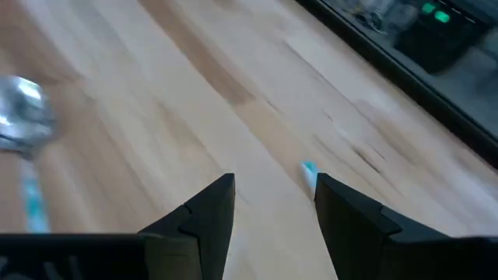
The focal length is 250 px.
Question: With x growing to the right, is centre_x minus the striped handle located at (x=36, y=218)'s x less than zero?
[a] yes
[b] no
Answer: b

Question: Judging by the camera image, is 'the gripper is not to the right of the spoon located at (x=26, y=113)' true or false?
[a] false
[b] true
Answer: a

